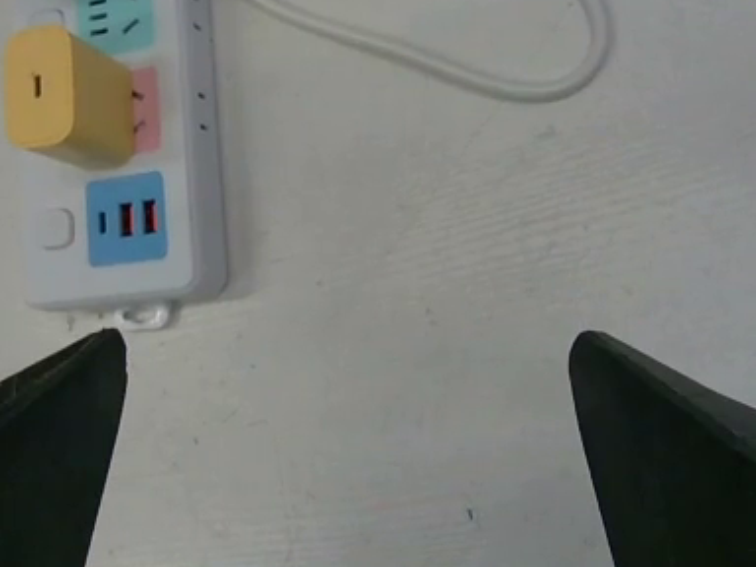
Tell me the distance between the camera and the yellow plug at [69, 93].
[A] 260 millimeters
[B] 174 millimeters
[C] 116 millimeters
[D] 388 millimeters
A

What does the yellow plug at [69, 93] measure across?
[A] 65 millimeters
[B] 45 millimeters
B

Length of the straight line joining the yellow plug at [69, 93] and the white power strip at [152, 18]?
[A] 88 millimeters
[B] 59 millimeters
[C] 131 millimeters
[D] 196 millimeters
B

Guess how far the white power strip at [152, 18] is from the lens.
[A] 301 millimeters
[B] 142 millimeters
A

